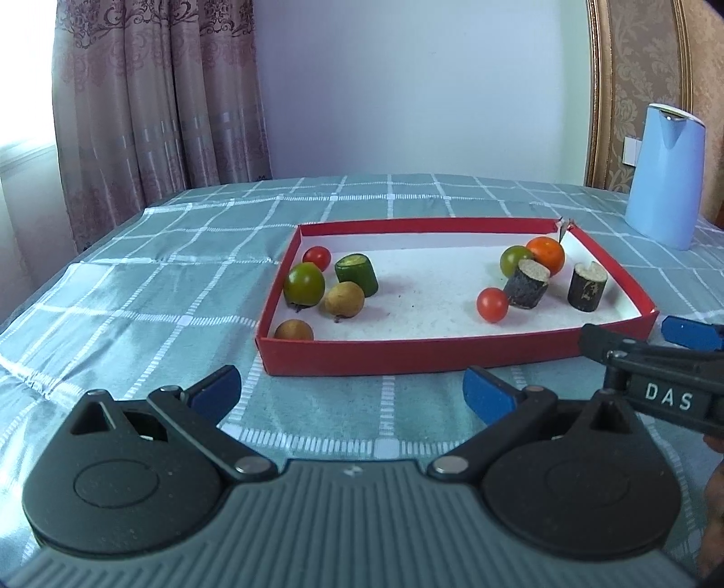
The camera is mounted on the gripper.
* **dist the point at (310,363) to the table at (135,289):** 25.7 cm
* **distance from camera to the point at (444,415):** 18.8 cm
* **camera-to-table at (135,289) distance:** 33.1 cm
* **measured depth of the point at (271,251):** 38.5 cm
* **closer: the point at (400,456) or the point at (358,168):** the point at (400,456)
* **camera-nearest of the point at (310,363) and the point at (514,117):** the point at (310,363)
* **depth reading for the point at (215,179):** 105.0 cm
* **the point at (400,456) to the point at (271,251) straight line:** 28.3 cm
